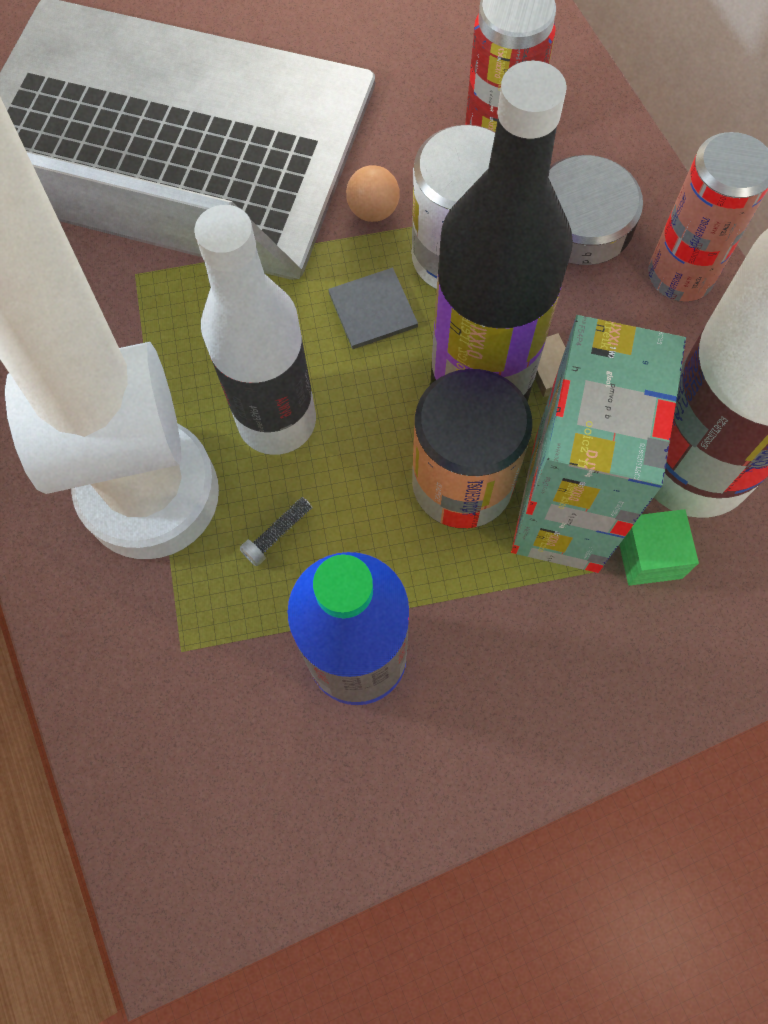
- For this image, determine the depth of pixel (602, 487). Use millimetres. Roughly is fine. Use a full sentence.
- In camera coordinates, pixel (602, 487) has a depth of 527 millimetres.
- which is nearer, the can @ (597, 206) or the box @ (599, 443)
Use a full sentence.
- The can @ (597, 206) and the box @ (599, 443) differ in depth, and the closer of them is the box.
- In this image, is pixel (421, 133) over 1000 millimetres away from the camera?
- No.
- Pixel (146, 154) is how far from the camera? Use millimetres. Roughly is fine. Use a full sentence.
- The estimated depth of pixel (146, 154) from the camera is 780 millimetres.
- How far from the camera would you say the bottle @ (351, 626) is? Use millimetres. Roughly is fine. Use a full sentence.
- The bottle @ (351, 626) sits 491 millimetres from the camera.
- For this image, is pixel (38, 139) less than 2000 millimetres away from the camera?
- Yes.
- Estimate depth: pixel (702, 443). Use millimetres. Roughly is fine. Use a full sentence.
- In camera coordinates, pixel (702, 443) has a depth of 586 millimetres.
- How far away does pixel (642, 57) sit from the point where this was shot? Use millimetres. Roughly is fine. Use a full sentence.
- The depth of pixel (642, 57) is 1132 millimetres.
